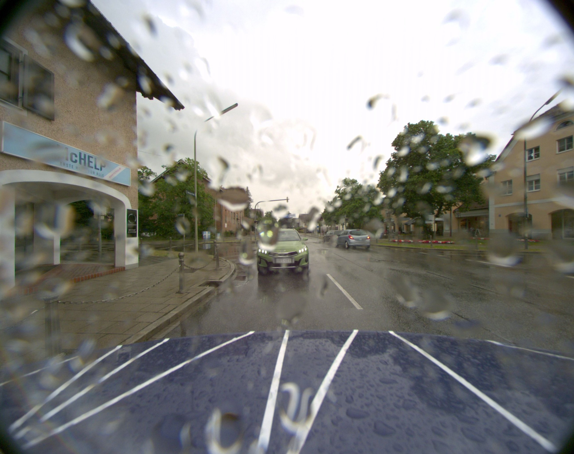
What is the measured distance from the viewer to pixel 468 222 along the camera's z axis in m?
30.4

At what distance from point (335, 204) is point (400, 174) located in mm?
37526

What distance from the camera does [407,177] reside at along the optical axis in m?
21.4

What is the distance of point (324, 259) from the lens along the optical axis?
10318 mm

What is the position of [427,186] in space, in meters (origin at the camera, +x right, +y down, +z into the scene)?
(13.68, -4.23, 19.78)

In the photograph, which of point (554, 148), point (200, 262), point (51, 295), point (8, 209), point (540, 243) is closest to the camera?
point (8, 209)

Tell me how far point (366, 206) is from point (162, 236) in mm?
34938

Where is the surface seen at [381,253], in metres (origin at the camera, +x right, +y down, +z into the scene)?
(5.65, 1.50, 12.25)

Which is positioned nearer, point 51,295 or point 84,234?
point 51,295

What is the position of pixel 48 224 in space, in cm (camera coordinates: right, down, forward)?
(-840, -18, 705)

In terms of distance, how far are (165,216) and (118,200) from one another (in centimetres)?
2941

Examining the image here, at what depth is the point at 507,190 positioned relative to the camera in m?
22.6

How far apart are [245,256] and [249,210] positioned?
69.1m

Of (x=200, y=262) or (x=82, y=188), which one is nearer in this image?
(x=82, y=188)

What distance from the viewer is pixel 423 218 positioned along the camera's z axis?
76.0 ft

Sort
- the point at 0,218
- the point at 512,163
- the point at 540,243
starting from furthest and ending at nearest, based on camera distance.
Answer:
1. the point at 512,163
2. the point at 540,243
3. the point at 0,218

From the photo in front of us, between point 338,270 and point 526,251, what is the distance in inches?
559

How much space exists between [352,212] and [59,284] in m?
47.2

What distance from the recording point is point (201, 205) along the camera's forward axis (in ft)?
98.8

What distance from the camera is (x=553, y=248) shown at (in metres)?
13.6

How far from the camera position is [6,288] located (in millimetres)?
4216

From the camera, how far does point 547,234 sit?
757 inches
